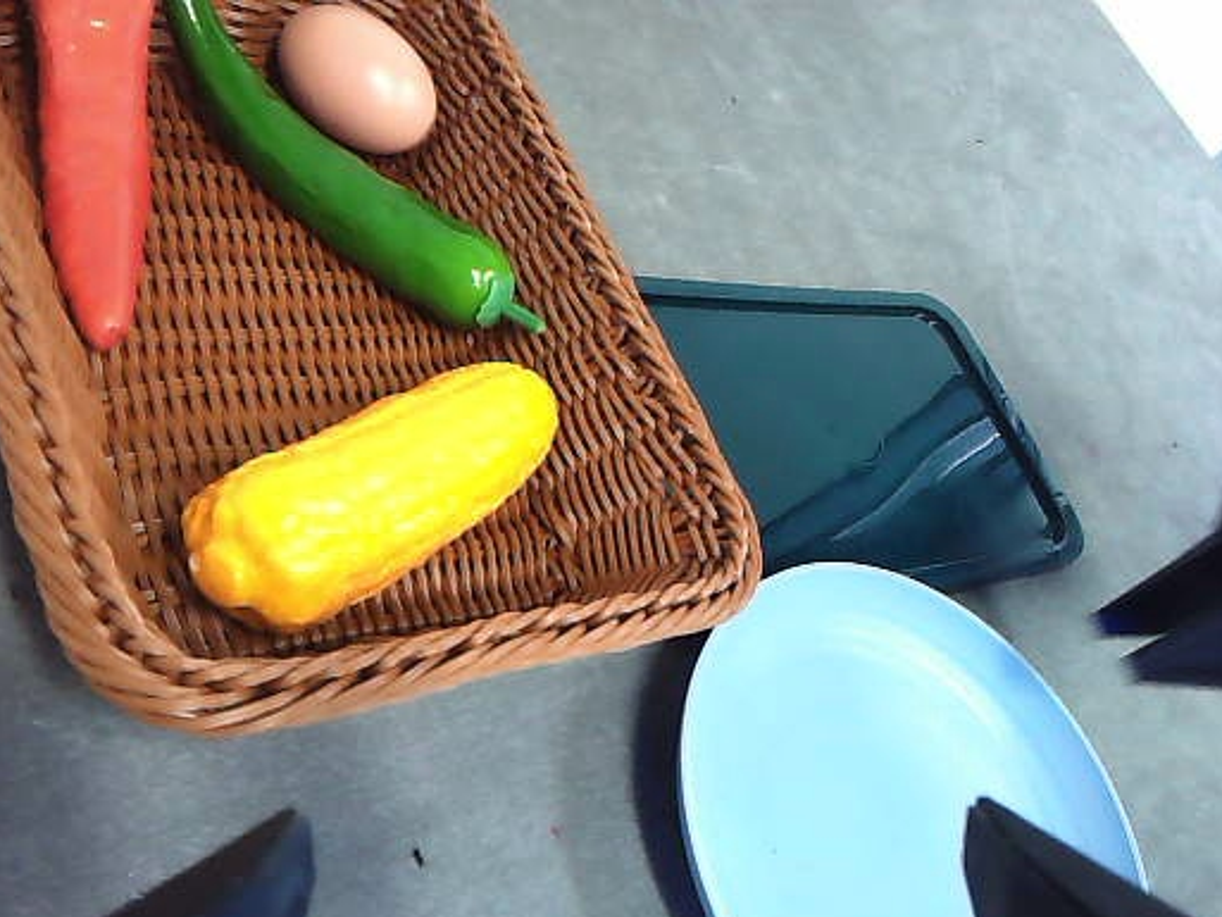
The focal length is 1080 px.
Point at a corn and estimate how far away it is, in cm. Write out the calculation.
Position in the image: (370, 494)
Edges: (341, 422), (414, 567)
Apparent span = √((414 - 341)² + (567 - 422)²) = 162 px
Physical span ≈ 4.3 cm
Distance from the camera = focal length · physical span / apparent span = 1080 · 4.3 / 162 = 28.7 cm
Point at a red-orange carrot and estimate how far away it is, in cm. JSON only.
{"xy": [96, 141], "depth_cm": 31.0}
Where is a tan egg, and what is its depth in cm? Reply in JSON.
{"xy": [356, 75], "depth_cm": 38.1}
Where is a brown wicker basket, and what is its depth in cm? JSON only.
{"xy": [3, 384], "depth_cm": 23.9}
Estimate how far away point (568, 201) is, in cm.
37.7
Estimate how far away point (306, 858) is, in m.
0.12
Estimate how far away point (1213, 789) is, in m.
0.50
